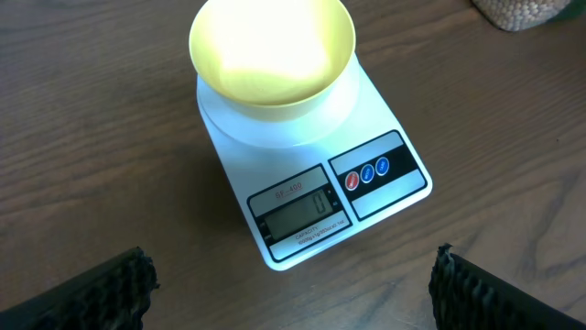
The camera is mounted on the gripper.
Would the hand remain short of the pale-yellow bowl at (x=271, y=46) following a 0.3 m forward move along its axis?

no

Please tell me the depth of the white scale at (x=326, y=172) as seen from the camera.

0.243 m

Give me the fingertip distance to the display at (x=286, y=221).

0.137 m

